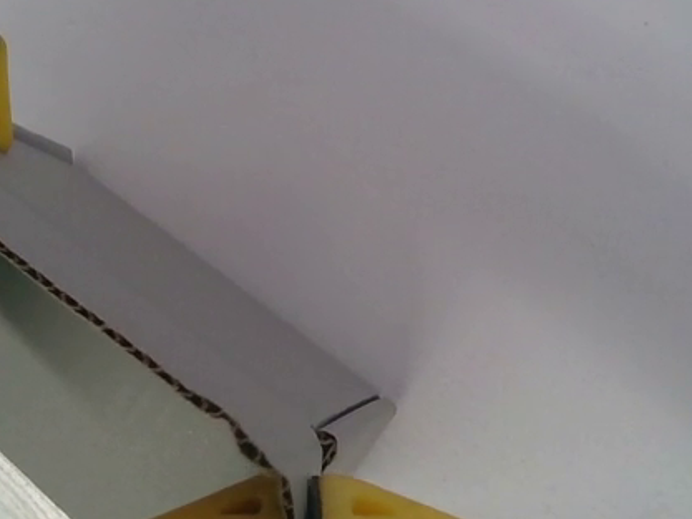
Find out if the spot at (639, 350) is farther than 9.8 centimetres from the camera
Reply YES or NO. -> YES
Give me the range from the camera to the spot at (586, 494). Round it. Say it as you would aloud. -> twenty-one centimetres
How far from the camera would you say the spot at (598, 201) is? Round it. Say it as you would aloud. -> twenty-two centimetres
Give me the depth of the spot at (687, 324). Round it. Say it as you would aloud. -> twenty-one centimetres
